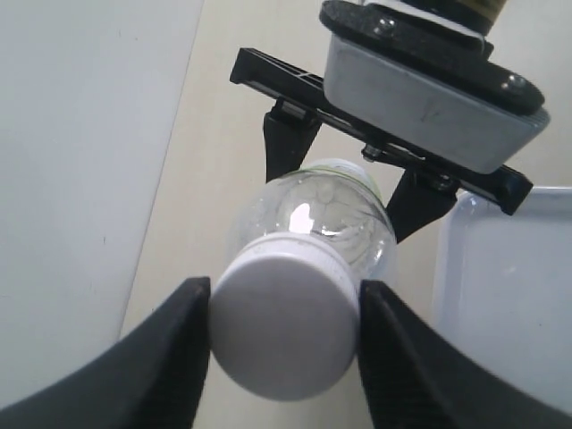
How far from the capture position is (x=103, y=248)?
36.1cm

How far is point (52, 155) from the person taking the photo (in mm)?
336

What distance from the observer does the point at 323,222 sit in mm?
144

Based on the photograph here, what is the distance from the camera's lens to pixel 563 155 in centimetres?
31.7

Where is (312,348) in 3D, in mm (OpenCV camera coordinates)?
(7, 36, 103)

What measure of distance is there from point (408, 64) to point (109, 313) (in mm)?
322

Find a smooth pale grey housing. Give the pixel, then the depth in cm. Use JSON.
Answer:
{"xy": [428, 89], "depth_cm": 11.9}

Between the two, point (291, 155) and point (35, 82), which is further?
point (35, 82)

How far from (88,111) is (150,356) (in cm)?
34.7

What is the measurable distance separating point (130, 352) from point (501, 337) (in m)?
0.26

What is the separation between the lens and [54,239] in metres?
0.32

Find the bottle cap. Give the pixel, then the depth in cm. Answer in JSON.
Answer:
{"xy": [283, 330], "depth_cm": 10.3}

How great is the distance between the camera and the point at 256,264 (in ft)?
0.34

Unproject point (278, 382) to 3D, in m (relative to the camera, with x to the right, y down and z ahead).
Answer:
(-0.001, 0.045, 0.106)

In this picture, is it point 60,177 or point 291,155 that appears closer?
point 291,155

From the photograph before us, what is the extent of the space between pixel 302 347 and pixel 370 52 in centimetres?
7.9

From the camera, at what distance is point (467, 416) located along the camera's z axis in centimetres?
6.1

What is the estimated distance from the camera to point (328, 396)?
0.977 feet

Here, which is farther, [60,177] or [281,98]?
[60,177]
